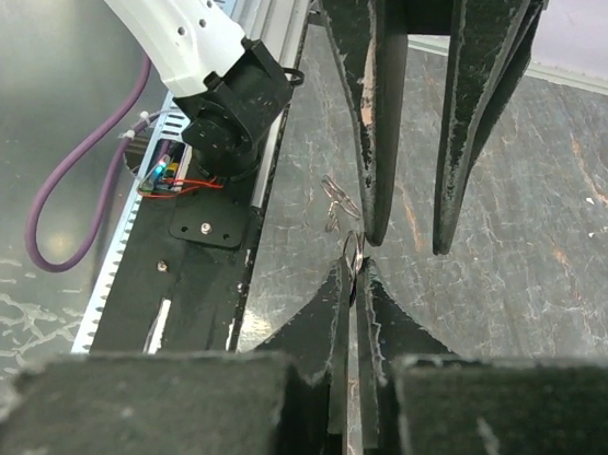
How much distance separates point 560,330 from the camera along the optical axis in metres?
0.471

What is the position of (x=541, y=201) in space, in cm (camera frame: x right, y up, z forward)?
(28.3, 3.1, 53.4)

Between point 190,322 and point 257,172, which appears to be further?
point 257,172

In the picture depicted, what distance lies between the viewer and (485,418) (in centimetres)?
3.0

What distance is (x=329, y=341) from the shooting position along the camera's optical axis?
0.275 ft

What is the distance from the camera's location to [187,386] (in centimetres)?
3.4

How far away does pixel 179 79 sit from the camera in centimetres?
36.6

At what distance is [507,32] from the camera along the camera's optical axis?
0.348 feet

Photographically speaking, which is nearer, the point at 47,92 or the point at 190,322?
the point at 190,322

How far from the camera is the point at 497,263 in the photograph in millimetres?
496

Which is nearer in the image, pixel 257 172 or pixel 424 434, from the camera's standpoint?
pixel 424 434

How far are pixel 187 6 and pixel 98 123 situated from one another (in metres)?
0.222

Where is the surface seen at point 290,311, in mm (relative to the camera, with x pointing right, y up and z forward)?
(-11, -79, 457)

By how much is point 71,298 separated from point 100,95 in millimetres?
222

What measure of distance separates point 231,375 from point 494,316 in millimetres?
488

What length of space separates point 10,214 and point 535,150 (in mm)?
574

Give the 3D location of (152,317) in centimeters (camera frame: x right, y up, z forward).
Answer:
(-13.2, -8.0, 44.0)

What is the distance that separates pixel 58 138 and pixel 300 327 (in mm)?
492

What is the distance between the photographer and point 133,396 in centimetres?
3.4

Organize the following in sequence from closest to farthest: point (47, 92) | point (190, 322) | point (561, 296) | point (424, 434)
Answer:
point (424, 434) → point (190, 322) → point (561, 296) → point (47, 92)

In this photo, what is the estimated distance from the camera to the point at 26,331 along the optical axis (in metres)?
0.428

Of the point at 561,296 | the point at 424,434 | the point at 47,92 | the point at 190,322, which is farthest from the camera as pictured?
the point at 47,92

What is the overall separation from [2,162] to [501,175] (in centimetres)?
52.7
